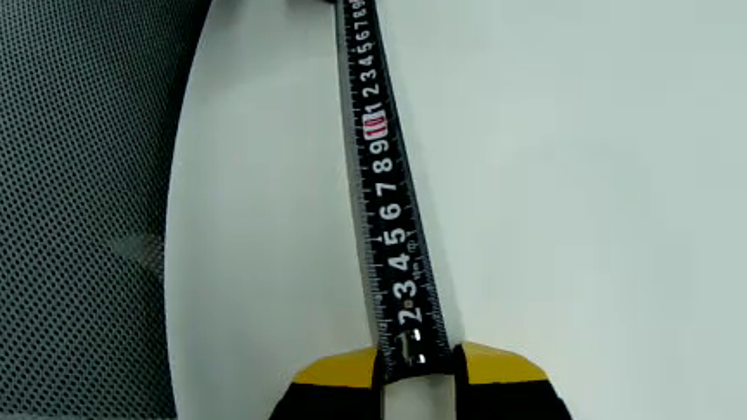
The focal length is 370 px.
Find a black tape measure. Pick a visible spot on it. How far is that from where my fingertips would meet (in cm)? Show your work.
Where the fingertips would meet: pixel (433, 342), depth ≈ 12.5 cm
Black tape measure: pixel (400, 284), depth ≈ 12.2 cm
Forward = object depth - fingertip depth = 12.2 - 12.5 = -0.3 cm
Right of the fingertips ≈ -1.2 cm
Down from the fingertips ≈ -2.4 cm
Total distance = √(forward² + right² + down²) = √((-0.3)² + (-1.2)² + (-2.4)²) = 2.7 cm
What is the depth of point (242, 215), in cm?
15.5
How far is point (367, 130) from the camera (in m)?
0.15
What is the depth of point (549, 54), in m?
0.18
